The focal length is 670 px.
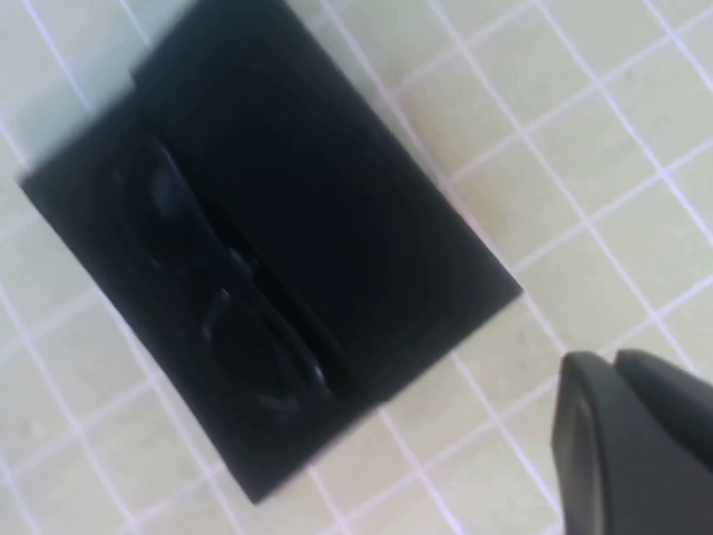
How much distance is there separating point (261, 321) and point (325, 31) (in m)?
0.142

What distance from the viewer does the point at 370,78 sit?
1.025 feet

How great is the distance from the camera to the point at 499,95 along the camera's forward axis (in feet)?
1.045

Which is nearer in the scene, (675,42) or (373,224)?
(373,224)

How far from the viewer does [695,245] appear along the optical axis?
0.993 ft

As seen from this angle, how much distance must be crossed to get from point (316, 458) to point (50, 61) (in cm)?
23.6

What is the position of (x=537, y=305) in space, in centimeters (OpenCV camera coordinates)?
(8.0, 1.1, 29.7)

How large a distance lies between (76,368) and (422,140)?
0.186 metres

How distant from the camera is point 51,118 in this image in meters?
0.335

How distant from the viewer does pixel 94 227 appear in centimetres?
28.5

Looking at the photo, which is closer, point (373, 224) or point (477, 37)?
point (373, 224)

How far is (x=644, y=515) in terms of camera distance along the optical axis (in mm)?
69

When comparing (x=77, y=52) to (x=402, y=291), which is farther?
(x=77, y=52)

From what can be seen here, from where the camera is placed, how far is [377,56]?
31.6cm

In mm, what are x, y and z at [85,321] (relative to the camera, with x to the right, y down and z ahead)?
(-121, 18, 307)

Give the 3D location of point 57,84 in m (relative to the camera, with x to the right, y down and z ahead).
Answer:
(-0.147, -0.098, 0.338)

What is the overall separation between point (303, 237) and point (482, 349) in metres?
0.096

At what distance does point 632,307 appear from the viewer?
30.0 centimetres

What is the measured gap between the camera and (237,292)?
275 mm

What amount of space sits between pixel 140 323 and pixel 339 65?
5.78 inches
